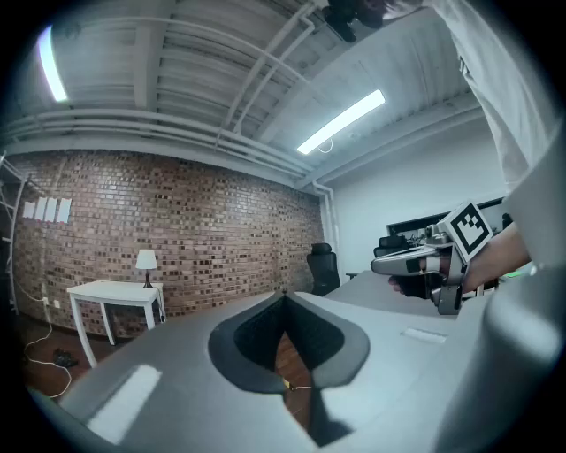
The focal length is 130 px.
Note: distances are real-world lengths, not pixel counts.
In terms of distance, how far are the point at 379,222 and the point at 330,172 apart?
1.307 m

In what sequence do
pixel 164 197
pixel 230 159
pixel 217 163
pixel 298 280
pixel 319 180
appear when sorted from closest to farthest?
1. pixel 164 197
2. pixel 217 163
3. pixel 230 159
4. pixel 298 280
5. pixel 319 180

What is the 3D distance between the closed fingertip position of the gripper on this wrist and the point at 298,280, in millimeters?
2434

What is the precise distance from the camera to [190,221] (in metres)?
1.456

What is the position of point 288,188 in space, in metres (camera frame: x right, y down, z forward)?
(0.126, -0.768, 2.682)

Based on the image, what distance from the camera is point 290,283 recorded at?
220.0 cm

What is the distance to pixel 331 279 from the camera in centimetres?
179.9

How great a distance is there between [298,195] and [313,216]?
1.935 feet

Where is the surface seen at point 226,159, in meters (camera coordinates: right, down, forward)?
(-0.895, -1.053, 1.921)

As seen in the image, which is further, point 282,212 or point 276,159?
point 282,212

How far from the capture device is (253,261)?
73.85 inches

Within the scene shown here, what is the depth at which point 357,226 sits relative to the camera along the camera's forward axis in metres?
2.417

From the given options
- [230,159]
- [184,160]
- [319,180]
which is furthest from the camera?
[319,180]

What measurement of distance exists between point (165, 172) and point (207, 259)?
4.168 ft

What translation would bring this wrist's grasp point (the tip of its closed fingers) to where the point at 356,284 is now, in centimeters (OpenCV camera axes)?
(62.6, 45.4, 88.6)

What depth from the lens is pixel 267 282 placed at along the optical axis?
76.19 inches

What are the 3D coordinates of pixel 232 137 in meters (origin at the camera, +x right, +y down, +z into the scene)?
(-0.661, -1.151, 1.501)

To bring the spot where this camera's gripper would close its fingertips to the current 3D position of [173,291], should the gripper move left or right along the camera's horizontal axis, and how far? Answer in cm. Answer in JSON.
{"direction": "left", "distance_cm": 123.8}

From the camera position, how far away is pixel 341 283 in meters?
2.541

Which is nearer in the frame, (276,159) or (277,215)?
(276,159)

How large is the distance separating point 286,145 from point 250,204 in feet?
4.351

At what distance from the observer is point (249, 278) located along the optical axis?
178.3 centimetres

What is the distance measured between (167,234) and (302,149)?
6.606 ft

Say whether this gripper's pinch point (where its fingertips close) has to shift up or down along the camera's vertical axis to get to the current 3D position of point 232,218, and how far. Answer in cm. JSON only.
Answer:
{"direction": "up", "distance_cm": 15.3}

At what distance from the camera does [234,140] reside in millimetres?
1737

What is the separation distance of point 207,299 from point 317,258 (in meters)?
1.584
